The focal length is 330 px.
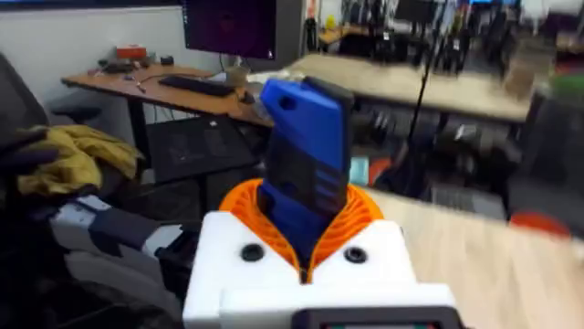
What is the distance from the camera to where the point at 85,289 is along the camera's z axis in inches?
63.32

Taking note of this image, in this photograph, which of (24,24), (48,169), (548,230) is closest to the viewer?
(548,230)

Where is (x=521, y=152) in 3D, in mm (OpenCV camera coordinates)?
(1221, -41, 1809)

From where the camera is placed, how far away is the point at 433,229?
816 mm

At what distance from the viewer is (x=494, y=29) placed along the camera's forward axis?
167.76 inches

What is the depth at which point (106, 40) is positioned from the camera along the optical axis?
1750 mm

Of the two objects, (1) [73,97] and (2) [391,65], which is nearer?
(1) [73,97]

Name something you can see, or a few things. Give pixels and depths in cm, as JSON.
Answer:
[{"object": "screwdriver", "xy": [306, 155], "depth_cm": 15.8}]

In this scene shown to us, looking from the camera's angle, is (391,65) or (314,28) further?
(314,28)

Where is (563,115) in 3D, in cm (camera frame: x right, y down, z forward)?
(134.2, -22.2, 167.5)

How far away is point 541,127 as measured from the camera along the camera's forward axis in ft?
5.657

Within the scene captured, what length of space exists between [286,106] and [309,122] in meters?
0.014

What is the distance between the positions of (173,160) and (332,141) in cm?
84.8

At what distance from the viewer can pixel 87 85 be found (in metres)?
1.575

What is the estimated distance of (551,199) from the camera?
1.702 meters

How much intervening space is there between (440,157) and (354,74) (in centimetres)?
100.1

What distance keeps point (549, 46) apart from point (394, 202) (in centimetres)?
186.9

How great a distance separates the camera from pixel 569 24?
14.374 ft
